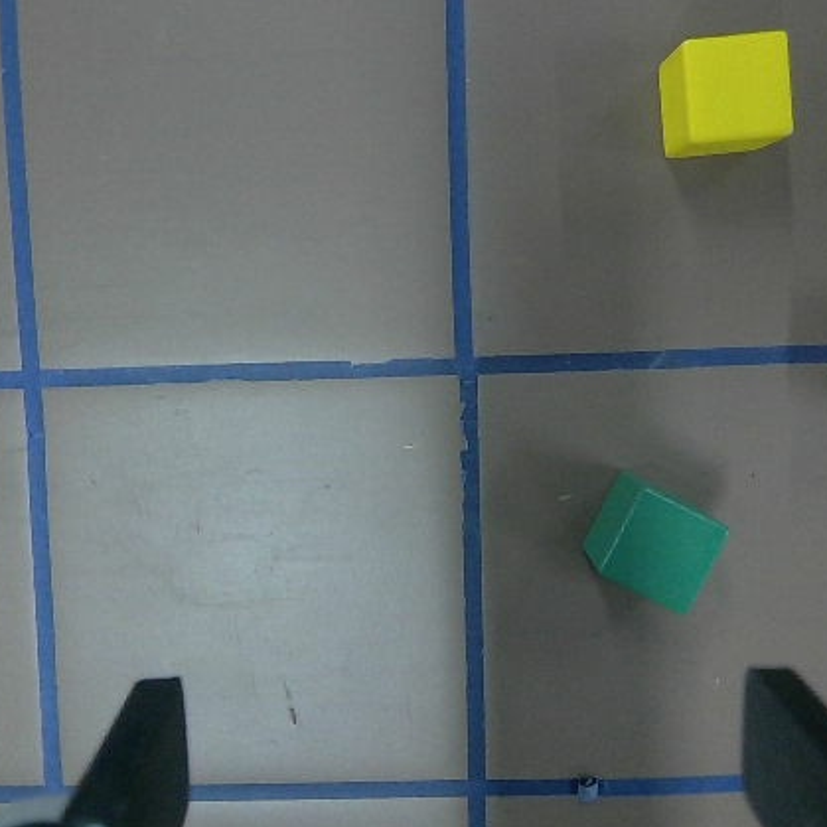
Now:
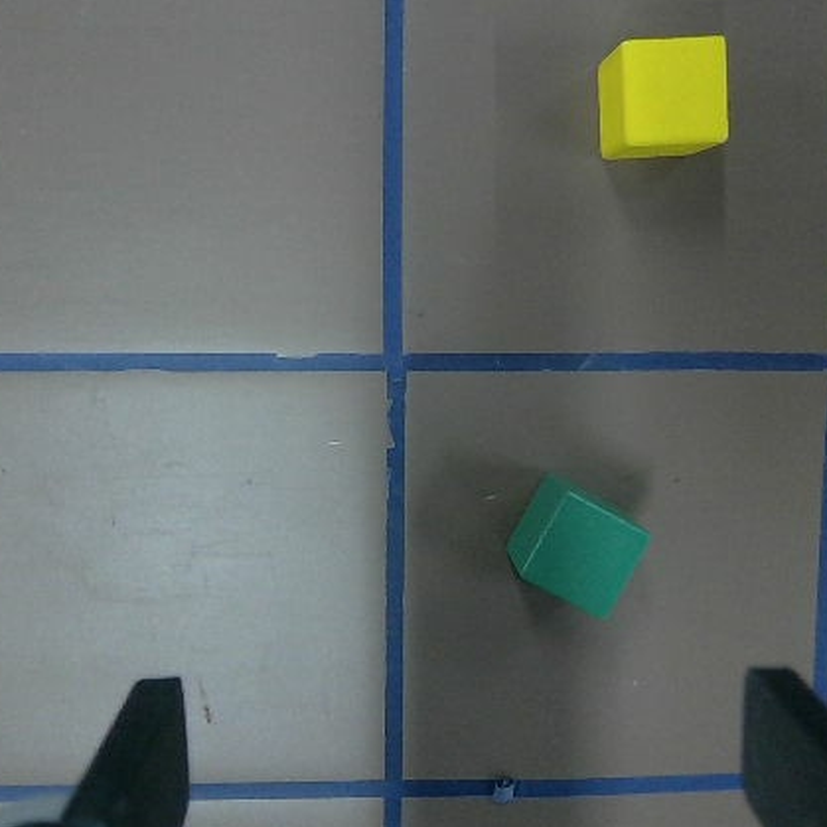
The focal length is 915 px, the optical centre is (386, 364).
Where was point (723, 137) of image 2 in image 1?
[788, 131]
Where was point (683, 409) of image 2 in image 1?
[757, 404]
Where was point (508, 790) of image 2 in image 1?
[592, 789]
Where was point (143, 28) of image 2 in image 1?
[214, 53]
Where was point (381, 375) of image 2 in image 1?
[454, 379]
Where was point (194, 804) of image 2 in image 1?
[282, 804]
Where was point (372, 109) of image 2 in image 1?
[436, 120]
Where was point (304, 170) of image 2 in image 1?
[373, 182]
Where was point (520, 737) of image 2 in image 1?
[602, 736]
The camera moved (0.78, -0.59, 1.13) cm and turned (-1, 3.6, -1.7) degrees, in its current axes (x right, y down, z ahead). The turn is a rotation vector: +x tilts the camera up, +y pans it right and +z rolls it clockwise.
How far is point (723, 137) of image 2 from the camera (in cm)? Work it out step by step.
In image 1: (788, 131)
Lens distortion: small
With the camera's turn undone = (788, 131) rotated by (1, -3.6, 1.7) degrees = (730, 131)
Disparity in x = 730 - 723 = 7 px, too small to triangulate
Estimated depth ≈ 43.5 cm
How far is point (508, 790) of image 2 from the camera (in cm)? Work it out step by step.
In image 1: (592, 789)
Lens distortion: small
With the camera's turn undone = (592, 789) rotated by (1, -3.6, 1.7) degrees = (519, 770)
Disparity in y = 770 - 790 = -20 px
Pixels from centre = 770 - 364 = 406 px
Depth = (focal length · move down - pixels from centre · move ahead) / disparity = (915 · (-0.59) - 406 · 1.13) / (-20) = (-539.85 - 458.78) / (-20) = -998.63 / (-20) = 49.9 cm
